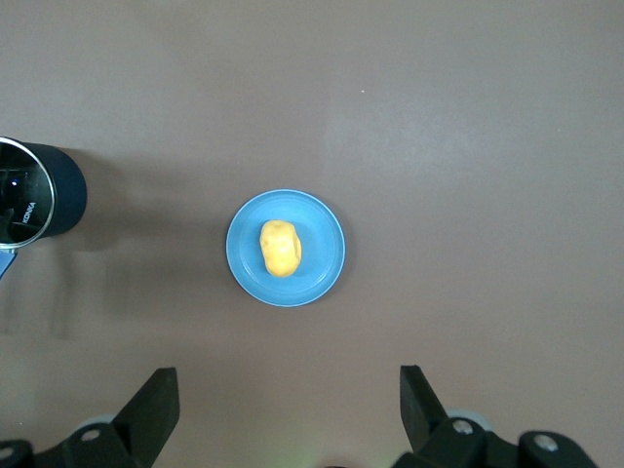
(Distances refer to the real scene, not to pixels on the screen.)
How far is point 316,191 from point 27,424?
0.73 meters

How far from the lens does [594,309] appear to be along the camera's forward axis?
0.63 m

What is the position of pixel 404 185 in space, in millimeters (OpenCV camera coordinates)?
(148, -82, 620)

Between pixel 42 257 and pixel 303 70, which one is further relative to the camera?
pixel 42 257

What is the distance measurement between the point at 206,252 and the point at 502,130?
53.1 cm

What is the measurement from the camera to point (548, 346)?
0.64 metres

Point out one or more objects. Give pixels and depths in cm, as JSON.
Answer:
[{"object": "pot", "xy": [44, 190], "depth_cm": 59.1}, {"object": "plate", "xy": [245, 268], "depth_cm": 64.9}, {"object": "potato", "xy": [280, 248], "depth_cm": 59.5}]

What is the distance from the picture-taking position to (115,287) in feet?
2.24

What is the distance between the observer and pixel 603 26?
22.28 inches

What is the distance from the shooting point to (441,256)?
0.63 metres

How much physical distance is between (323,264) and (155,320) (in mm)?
326

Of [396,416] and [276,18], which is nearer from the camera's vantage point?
[276,18]

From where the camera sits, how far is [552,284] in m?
0.63

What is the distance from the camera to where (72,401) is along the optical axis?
0.72 meters

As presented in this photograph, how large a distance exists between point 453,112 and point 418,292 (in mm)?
299

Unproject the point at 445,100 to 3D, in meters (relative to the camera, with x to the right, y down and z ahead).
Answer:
(0.208, -0.214, 0.597)

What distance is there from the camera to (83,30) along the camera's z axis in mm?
620
